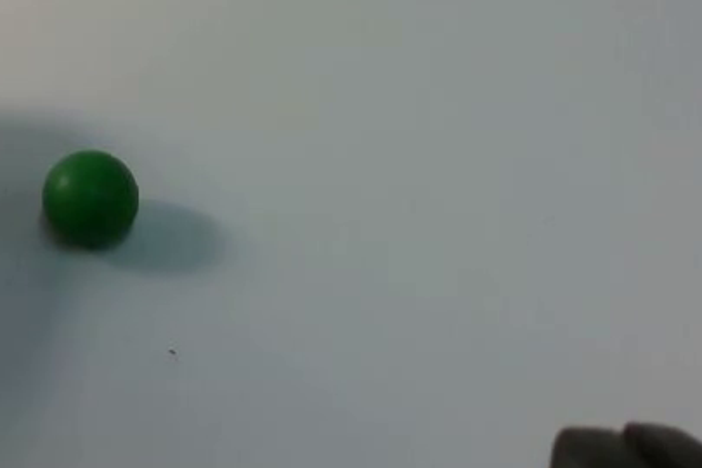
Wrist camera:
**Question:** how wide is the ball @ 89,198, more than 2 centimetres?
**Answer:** yes

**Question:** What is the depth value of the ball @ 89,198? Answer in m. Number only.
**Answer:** 0.465

